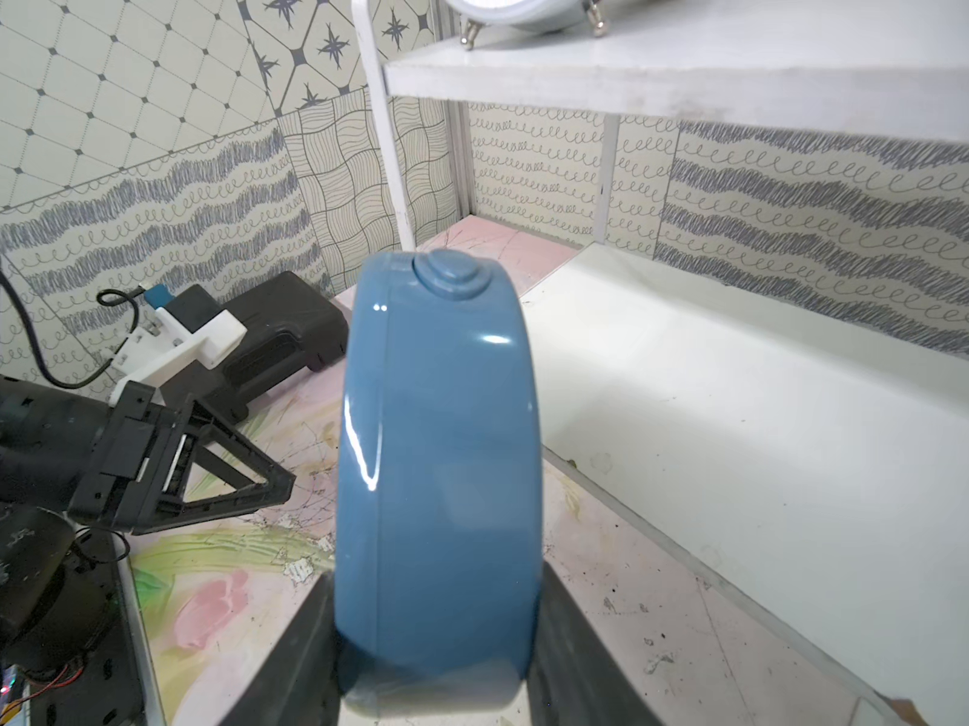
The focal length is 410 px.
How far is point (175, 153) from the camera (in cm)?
51.4
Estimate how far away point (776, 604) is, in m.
0.16
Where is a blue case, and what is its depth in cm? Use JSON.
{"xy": [440, 470], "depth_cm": 7.6}
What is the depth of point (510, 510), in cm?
7.7
